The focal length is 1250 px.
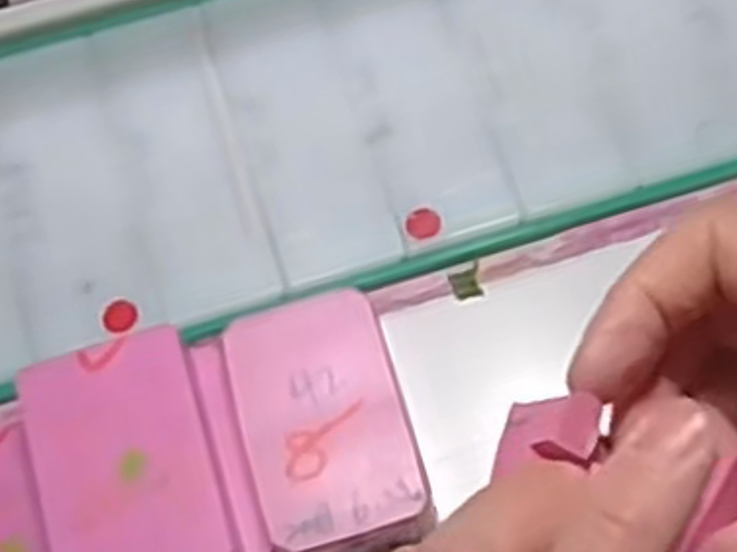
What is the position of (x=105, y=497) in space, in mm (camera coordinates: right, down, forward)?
(-68, 57, 327)

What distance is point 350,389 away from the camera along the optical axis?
340mm

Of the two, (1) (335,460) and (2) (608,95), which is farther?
(2) (608,95)

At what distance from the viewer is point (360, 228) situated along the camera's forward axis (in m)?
0.384

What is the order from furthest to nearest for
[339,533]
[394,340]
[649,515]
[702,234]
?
[394,340] > [339,533] > [702,234] > [649,515]

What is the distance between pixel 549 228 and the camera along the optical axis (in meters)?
0.384

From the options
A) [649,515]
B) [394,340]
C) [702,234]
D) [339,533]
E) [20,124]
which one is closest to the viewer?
[649,515]

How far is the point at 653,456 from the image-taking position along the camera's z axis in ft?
0.619

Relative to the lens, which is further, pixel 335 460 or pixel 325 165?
pixel 325 165

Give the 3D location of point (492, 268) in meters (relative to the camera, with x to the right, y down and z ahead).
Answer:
(0.038, -0.002, 0.382)

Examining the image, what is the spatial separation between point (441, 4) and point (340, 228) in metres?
0.087

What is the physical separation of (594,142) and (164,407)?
15.7 centimetres

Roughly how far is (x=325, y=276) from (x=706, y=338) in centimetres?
14.0

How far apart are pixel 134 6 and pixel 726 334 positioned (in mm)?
250

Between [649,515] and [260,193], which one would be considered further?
[260,193]

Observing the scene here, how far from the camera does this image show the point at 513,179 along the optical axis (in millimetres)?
386

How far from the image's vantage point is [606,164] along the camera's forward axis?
0.387 meters

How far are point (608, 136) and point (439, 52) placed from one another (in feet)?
0.205

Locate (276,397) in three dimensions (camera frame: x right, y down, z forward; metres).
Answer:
(-0.025, 0.033, 0.341)

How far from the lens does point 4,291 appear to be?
387 millimetres

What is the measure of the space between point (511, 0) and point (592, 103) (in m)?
0.047

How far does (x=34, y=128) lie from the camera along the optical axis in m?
0.409

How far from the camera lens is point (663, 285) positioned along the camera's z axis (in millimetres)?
249
